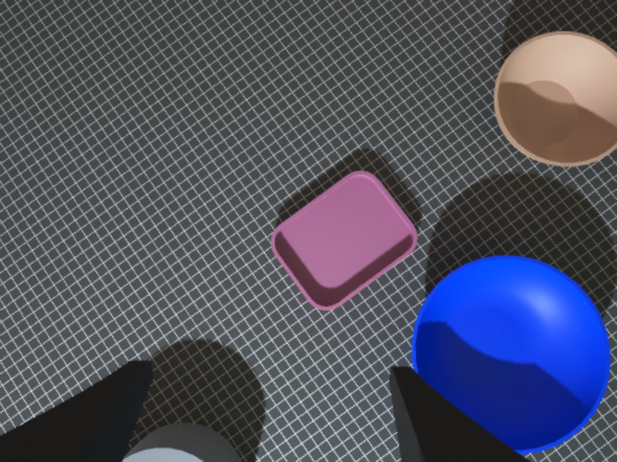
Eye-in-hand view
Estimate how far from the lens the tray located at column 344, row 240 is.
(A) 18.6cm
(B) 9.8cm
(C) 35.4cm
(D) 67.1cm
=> C
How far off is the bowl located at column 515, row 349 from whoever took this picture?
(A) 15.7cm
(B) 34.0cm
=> B
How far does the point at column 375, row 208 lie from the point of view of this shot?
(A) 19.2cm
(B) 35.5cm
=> B
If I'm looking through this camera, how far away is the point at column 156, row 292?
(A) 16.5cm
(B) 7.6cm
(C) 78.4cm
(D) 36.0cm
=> D
